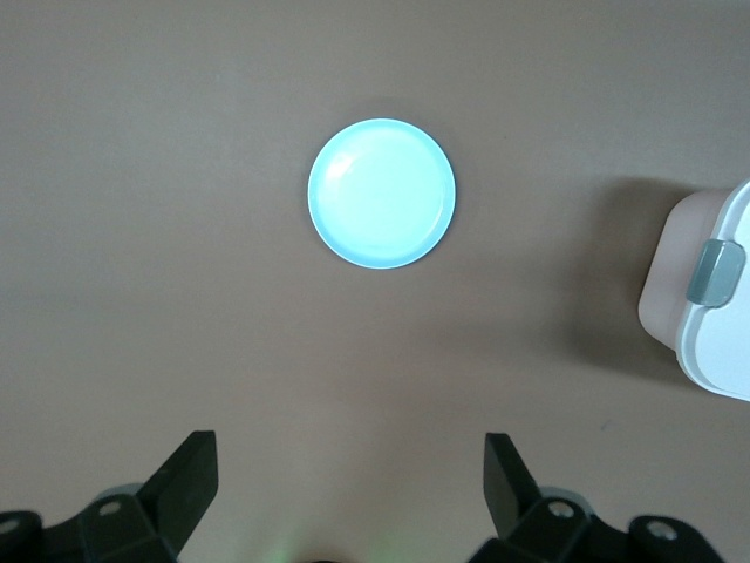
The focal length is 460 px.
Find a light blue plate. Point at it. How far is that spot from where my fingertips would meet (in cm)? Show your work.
Where the fingertips would meet: at (350, 458), depth: about 16.4 cm
Light blue plate: at (381, 190), depth: about 57.8 cm
Ahead = object depth - fingertip depth = 57.8 - 16.4 = 41.4 cm
Right of the fingertips: about 1.4 cm
Down from the fingertips: about -18.4 cm
Distance = sqrt(ahead^2 + right^2 + down^2) = sqrt(41.4^2 + 1.4^2 + (-18.4)^2) = 45.3 cm
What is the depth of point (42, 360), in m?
0.646
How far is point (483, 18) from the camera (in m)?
0.543
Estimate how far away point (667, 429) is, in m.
0.635
